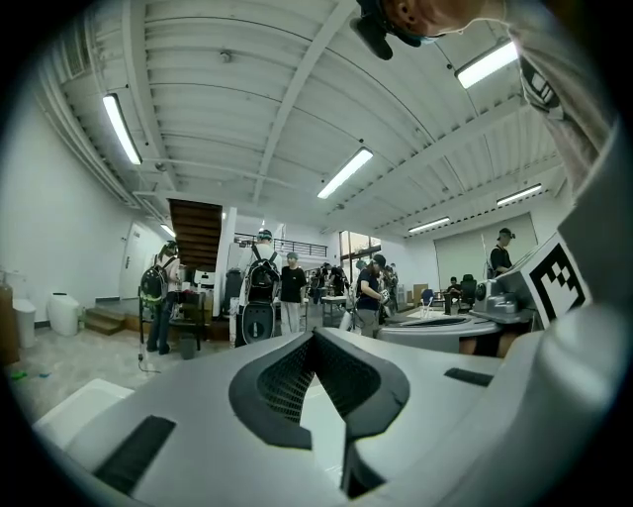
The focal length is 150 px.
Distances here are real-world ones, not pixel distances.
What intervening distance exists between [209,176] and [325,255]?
4.233 meters

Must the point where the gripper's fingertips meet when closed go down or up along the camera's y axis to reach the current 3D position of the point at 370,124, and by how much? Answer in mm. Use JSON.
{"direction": "up", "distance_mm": 1643}

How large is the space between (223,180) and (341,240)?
422.0 centimetres

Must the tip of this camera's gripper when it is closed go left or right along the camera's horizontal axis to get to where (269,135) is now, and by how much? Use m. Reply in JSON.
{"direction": "left", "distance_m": 0.634}

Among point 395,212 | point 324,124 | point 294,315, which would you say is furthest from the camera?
point 395,212

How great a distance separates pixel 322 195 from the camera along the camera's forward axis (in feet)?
8.013

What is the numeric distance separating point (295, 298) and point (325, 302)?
1.089m

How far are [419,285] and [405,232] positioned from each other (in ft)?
7.181

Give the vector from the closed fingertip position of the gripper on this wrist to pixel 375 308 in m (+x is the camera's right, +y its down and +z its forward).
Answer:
(0.680, 0.593, 1.542)

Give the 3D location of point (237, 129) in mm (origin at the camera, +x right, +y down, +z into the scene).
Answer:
(-1012, -1591, 1428)

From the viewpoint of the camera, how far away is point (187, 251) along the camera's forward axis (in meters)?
3.396

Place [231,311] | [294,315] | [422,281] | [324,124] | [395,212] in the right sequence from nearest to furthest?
[324,124] < [231,311] < [294,315] < [395,212] < [422,281]

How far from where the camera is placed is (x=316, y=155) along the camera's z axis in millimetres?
1986

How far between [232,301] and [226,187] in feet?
7.197

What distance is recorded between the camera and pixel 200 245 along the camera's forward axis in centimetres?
344.0

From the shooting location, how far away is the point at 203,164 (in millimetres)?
1670

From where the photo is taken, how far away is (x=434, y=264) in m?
4.554

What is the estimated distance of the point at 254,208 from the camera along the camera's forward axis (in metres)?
2.974

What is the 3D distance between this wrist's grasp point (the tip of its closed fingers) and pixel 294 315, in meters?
2.461

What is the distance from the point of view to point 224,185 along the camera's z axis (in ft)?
8.225

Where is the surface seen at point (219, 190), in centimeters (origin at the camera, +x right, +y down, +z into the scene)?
(-196.9, -127.5, 253.4)

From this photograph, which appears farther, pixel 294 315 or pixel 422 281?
pixel 422 281

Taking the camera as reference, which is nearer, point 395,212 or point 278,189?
point 278,189

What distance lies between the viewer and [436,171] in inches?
80.16

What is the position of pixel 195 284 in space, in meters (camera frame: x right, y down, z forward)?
(-2.802, 0.699, 2.825)

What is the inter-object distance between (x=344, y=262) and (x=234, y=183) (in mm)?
4168

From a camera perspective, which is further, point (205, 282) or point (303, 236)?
point (303, 236)
